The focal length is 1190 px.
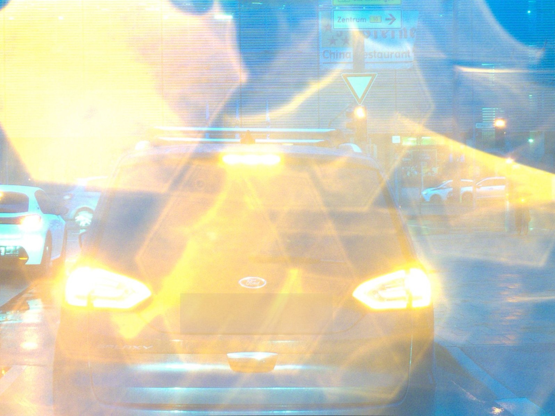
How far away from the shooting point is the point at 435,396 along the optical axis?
517 centimetres

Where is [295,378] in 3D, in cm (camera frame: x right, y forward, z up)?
(8, 506, -72)

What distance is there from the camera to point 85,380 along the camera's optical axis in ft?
16.9

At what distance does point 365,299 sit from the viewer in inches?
203

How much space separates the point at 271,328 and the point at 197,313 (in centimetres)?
32

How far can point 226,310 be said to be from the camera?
510cm

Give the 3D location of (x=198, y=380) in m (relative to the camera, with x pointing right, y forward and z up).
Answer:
(-0.34, 5.05, -0.73)

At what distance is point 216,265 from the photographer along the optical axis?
202 inches

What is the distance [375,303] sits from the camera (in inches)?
203

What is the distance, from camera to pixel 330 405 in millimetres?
5096

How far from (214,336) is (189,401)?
0.31 m

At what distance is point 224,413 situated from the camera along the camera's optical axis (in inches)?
200

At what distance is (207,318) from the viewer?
5113 mm

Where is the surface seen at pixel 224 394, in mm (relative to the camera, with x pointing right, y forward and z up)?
(-227, 5063, -788)

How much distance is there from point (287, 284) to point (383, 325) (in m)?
0.45

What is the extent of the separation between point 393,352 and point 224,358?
2.38ft

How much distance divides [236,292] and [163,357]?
417mm

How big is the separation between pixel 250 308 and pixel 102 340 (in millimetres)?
659
